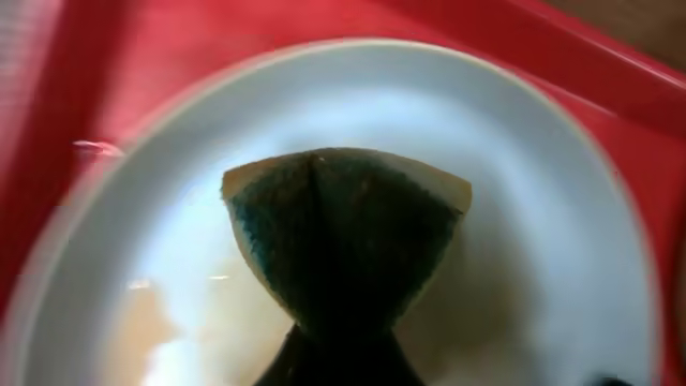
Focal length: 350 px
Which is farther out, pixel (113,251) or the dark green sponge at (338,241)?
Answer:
pixel (113,251)
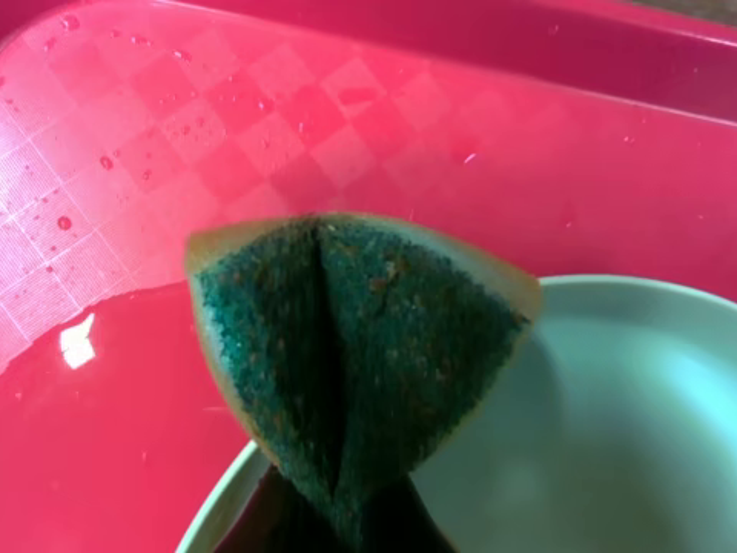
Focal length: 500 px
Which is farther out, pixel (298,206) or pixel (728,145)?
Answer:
pixel (728,145)
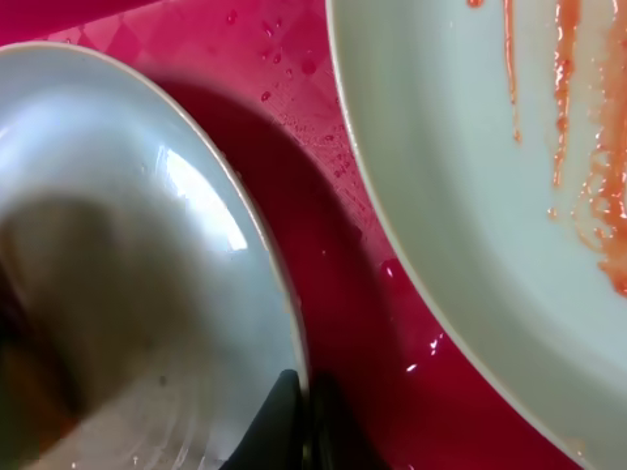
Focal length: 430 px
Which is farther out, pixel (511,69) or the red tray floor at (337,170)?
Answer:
red tray floor at (337,170)
